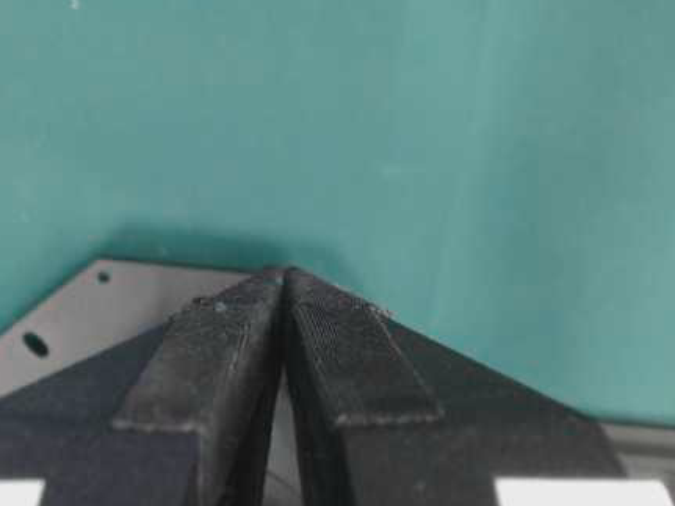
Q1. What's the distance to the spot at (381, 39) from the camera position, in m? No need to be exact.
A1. approx. 0.39 m

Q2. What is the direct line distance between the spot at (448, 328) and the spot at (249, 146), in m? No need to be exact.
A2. approx. 0.11 m

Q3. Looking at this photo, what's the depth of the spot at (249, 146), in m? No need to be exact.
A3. approx. 0.39 m

